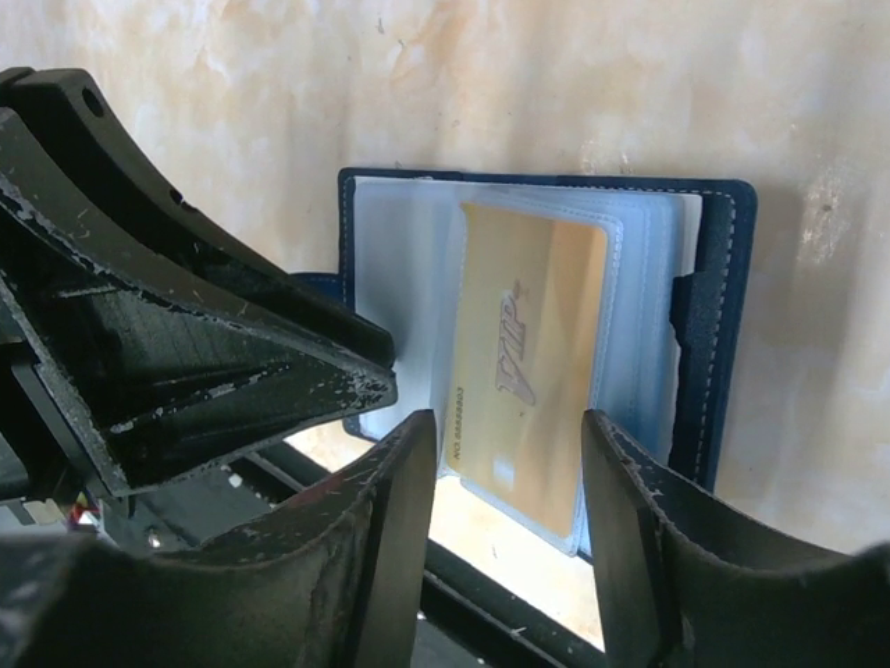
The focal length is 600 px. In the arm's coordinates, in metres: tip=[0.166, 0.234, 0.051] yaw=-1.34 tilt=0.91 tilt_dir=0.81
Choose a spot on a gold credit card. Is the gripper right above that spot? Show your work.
Gold credit card: pixel (526, 333)
Where the gripper would land: (547, 406)
Gap right in the picture ≈ -0.008 m
Gap up in the picture ≈ 0.019 m
Picture right, in the arm's axes = (cos(yaw), sin(yaw)) = (cos(-1.34), sin(-1.34)) = (0.229, -0.973)
Picture up, in the arm's axes = (-sin(yaw), cos(yaw)) = (0.973, 0.229)
Move = gap right * picture right + gap up * picture up = -0.008 * (0.229, -0.973) + 0.019 * (0.973, 0.229) = (0.017, 0.012) m
Target = tip + move = (0.166, 0.234) + (0.017, 0.012) = (0.183, 0.246) m
Length of the move = sqrt(0.017^2 + 0.012^2) = 0.021 m
Lined up (within 0.02 m)? 0.021 >= 0.02, so no
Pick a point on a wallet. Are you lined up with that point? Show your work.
Wallet: pixel (673, 223)
Where the gripper would land: (547, 406)
Gap right in the picture ≈ 0.035 m
Gap up in the picture ≈ 0.047 m
Picture right, in the arm's axes = (cos(yaw), sin(yaw)) = (cos(-1.34), sin(-1.34)) = (0.229, -0.973)
Picture up, in the arm's axes = (-sin(yaw), cos(yaw)) = (0.973, 0.229)
Move = gap right * picture right + gap up * picture up = 0.035 * (0.229, -0.973) + 0.047 * (0.973, 0.229) = (0.054, -0.023) m
Target = tip + move = (0.166, 0.234) + (0.054, -0.023) = (0.220, 0.211) m
Length of the move = sqrt(0.054^2 + (-0.023)^2) = 0.059 m
Lined up (within 0.02 m)? 0.059 >= 0.02, so no
